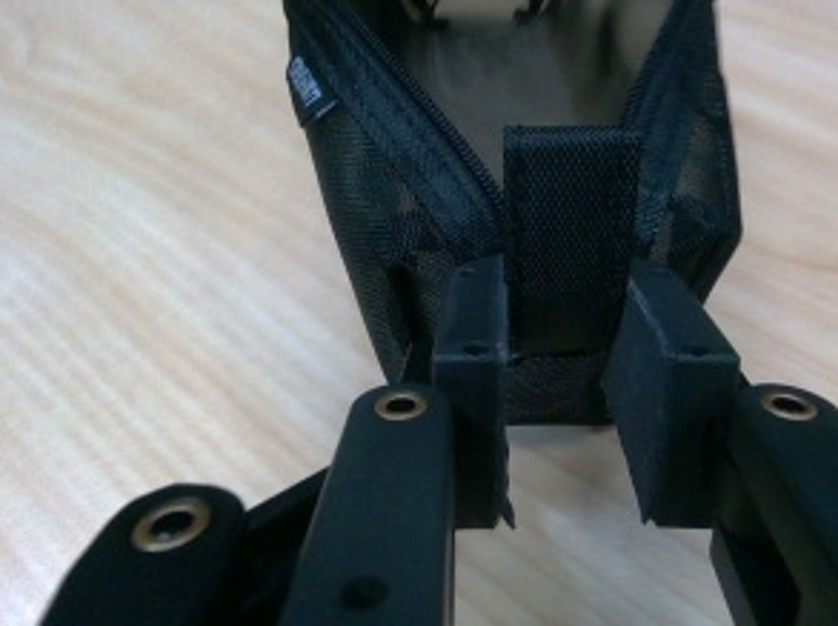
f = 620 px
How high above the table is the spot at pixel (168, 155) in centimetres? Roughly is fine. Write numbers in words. Zero centimetres
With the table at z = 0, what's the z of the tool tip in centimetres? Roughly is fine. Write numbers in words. Five centimetres
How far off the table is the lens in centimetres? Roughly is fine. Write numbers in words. Fourteen centimetres
